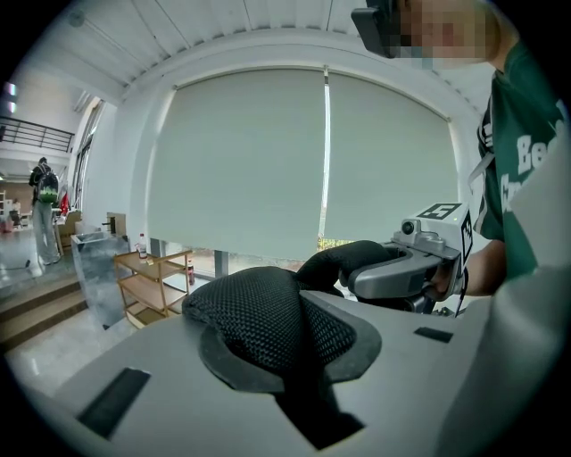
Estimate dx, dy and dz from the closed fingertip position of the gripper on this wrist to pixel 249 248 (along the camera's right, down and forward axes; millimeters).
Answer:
(-324, 148, 957)

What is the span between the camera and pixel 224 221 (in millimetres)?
1062

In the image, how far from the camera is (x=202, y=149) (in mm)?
1027

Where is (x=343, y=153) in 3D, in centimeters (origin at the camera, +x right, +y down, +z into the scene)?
(44.5, -57.6, 98.3)

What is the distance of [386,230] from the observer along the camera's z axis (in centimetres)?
101.6

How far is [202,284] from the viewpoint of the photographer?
113.4 cm

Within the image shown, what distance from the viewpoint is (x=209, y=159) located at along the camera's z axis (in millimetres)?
1031

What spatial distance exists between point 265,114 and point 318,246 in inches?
48.08

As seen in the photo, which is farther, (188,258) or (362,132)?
(188,258)

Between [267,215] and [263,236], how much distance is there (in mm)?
172

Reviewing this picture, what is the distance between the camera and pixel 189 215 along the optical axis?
1.073 meters

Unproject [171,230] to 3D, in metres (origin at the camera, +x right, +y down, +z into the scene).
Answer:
(-1.148, 0.068, 1.092)

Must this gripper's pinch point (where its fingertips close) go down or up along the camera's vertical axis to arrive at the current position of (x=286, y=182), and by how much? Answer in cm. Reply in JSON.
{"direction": "up", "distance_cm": 37.4}

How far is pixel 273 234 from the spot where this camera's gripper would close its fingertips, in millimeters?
950

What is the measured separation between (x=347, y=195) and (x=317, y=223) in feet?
1.077

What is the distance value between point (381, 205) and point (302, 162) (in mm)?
753

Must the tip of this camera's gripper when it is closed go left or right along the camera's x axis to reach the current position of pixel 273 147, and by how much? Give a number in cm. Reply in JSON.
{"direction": "left", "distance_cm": 12.7}

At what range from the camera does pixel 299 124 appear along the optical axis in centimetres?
97.9

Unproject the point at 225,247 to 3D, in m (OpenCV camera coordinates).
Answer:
(-0.532, 0.202, 1.074)

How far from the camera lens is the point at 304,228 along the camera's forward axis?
1.039 m

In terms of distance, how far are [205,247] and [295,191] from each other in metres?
0.920

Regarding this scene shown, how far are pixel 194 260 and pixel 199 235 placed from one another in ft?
1.529

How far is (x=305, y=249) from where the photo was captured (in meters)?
1.050
